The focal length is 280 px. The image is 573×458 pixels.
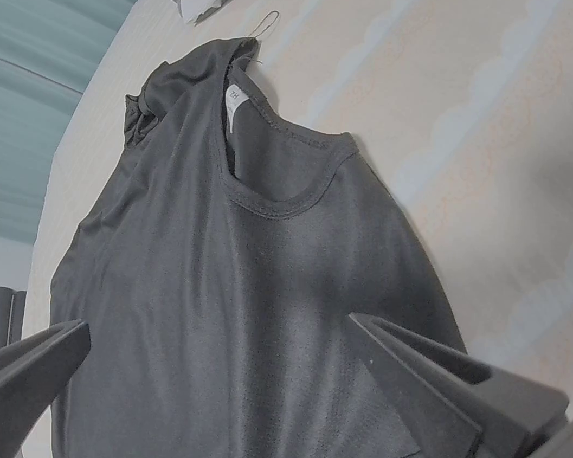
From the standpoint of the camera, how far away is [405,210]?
13.1 cm

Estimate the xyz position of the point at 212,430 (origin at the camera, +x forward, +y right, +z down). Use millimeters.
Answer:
(157, -39, 129)

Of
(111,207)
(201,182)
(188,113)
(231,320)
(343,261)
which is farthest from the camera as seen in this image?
(111,207)

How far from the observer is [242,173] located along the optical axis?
0.615 ft

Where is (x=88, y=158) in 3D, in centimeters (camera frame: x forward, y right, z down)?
(51.5, -44.7, -15.3)

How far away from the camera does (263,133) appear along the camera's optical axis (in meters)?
0.183

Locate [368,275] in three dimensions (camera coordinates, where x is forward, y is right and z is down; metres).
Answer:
(0.131, 0.038, 0.021)

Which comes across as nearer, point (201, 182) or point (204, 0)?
point (201, 182)

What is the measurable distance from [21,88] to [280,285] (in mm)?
1839

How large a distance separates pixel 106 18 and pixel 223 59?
1420mm

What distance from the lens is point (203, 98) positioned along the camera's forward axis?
0.775ft

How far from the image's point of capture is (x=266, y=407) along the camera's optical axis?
14.2 centimetres

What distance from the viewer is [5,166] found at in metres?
1.263

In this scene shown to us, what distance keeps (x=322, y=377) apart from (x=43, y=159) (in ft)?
6.990

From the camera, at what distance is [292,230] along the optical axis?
0.531 feet

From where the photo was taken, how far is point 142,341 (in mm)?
221

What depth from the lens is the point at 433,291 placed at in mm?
114

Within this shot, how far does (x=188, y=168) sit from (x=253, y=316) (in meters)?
0.143

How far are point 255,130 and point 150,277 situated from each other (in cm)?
16.2

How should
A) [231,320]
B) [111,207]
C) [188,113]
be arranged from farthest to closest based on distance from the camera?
[111,207]
[188,113]
[231,320]

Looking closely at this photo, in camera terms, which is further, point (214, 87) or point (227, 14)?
point (227, 14)

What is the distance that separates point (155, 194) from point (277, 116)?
6.11 inches

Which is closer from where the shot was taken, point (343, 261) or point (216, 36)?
point (343, 261)
